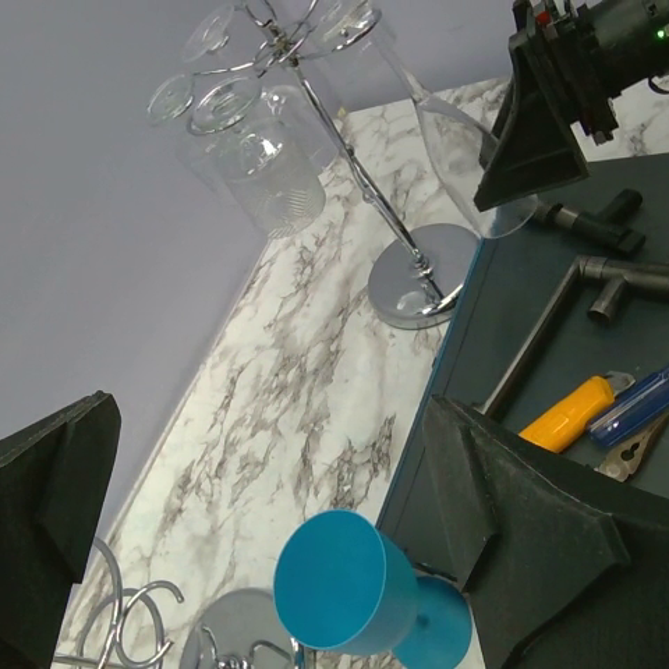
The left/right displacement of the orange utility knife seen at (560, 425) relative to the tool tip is 21.3 centimetres right.
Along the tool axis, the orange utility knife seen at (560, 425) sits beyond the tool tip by 13.8 centimetres.
